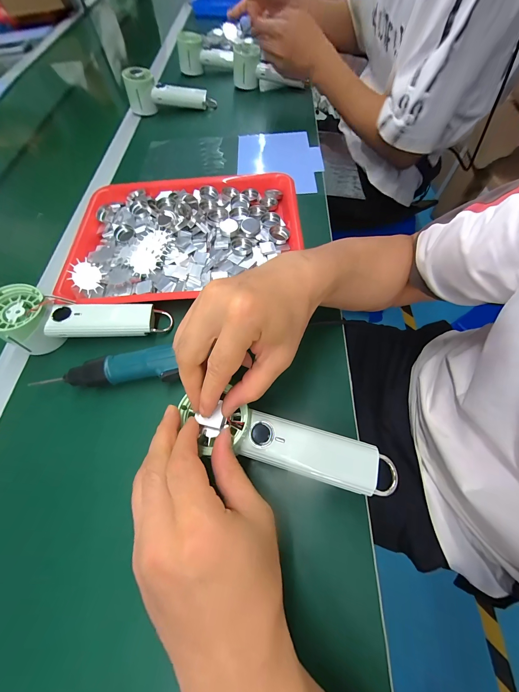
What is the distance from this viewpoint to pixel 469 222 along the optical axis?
0.26 metres

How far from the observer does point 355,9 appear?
2.018 ft

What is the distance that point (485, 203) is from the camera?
0.855 feet

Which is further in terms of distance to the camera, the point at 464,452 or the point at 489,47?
the point at 489,47

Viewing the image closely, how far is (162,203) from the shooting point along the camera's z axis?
39.8cm

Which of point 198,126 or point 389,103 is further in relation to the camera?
point 198,126

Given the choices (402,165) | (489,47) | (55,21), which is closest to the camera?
(489,47)

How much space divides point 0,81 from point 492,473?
164.4 cm

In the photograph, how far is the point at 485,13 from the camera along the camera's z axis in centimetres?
35.9

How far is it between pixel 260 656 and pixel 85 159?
6.266 feet

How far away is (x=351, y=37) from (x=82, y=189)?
141.5cm

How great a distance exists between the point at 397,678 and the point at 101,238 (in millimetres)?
1270

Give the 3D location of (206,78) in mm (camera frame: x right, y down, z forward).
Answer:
(-140, -715, 692)

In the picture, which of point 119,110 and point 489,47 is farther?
point 119,110

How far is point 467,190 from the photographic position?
3.924ft

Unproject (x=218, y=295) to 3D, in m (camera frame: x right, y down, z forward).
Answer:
(-0.028, -0.034, 0.173)

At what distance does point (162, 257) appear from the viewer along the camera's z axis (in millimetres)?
354

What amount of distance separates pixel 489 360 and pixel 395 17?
2.099 ft

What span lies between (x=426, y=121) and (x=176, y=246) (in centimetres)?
48.2

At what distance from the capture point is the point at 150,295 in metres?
0.33

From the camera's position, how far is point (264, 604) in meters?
0.14

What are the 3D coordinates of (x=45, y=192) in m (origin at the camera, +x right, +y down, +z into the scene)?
(-1.063, -0.762, 1.288)

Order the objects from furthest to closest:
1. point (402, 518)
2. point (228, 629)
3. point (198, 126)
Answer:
1. point (198, 126)
2. point (402, 518)
3. point (228, 629)
